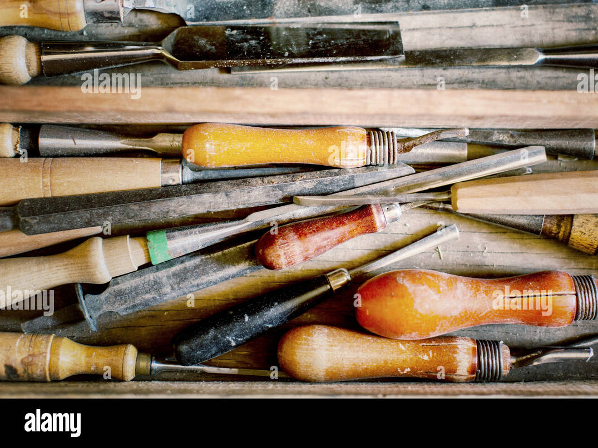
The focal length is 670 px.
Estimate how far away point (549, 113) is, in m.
0.320
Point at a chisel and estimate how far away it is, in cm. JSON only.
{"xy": [548, 192], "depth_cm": 33.4}
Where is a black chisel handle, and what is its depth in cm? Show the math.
Location: (248, 320)
Edges: (174, 354), (329, 283)
Size in pixels = √((329 − 174)² + (354 − 283)²) = 170 px
True size ≈ 8.6 cm
Depth = focal length × true size / size in pixels = 670 × 8.6 / 170 = 33.9 cm
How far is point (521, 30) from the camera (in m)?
0.373
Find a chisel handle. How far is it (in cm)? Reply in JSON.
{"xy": [473, 302], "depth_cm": 33.9}
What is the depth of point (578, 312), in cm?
34.0
